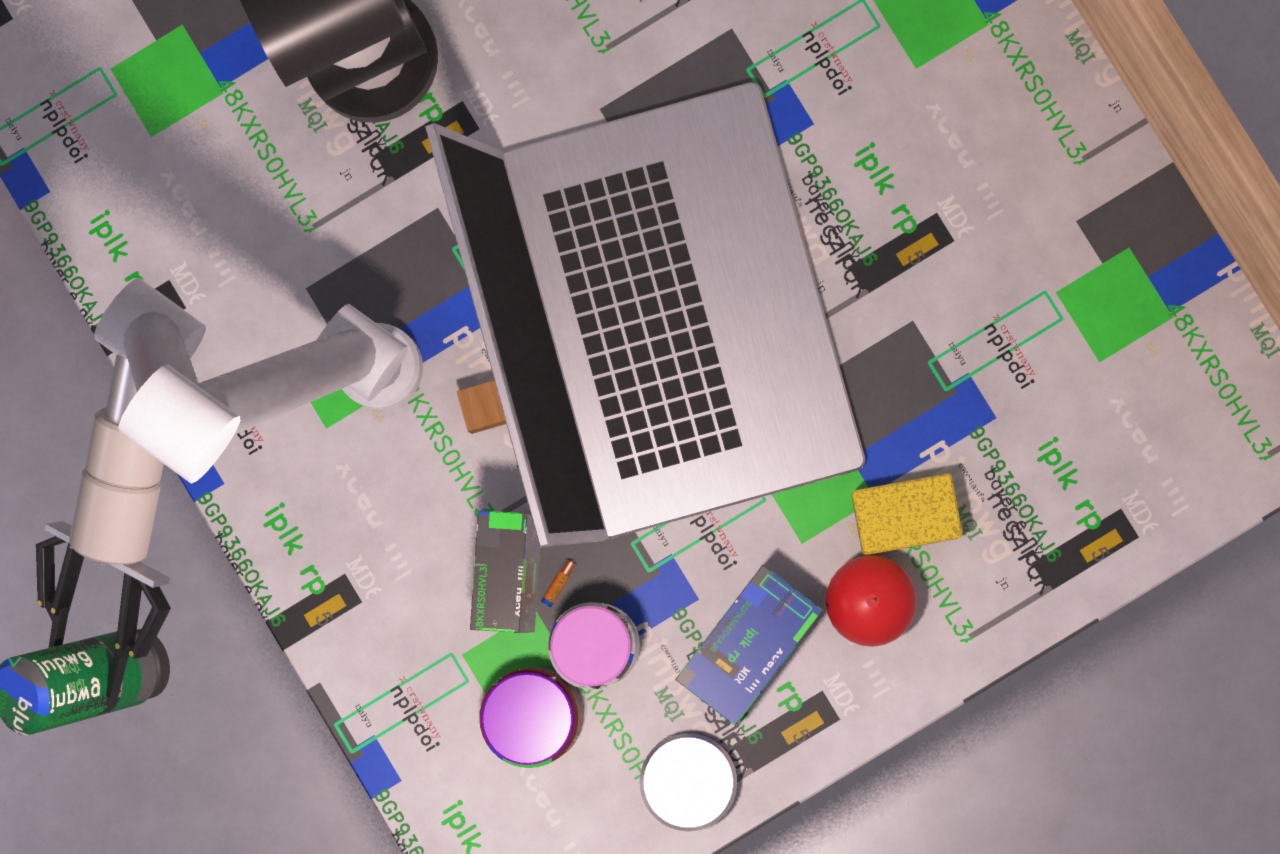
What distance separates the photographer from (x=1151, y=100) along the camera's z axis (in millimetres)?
2606

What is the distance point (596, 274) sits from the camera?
2665 mm

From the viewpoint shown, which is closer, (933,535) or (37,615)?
(933,535)

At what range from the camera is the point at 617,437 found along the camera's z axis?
2.66m

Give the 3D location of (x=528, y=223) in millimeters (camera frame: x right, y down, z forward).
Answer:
(-99, -181, 2672)

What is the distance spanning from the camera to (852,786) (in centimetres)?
347.0

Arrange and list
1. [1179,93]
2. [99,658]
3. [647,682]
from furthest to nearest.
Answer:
[647,682] > [1179,93] > [99,658]

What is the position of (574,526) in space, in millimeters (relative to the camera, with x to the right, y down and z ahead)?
(-55, 84, 2537)

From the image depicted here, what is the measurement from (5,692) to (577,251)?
669 mm

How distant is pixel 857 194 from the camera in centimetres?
267.4

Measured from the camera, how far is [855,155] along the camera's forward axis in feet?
8.78

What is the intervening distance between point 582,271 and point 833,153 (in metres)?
0.25

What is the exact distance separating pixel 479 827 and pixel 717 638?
0.28 metres

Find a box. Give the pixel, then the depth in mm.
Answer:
(748, 645), 2577 mm

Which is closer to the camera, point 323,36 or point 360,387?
point 323,36

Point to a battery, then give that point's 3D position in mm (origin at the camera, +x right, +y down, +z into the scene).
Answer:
(558, 583), at (-72, 138, 2652)

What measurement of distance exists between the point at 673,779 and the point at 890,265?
1.616 ft

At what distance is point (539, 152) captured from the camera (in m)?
2.68

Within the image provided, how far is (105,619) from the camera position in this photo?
3517 millimetres
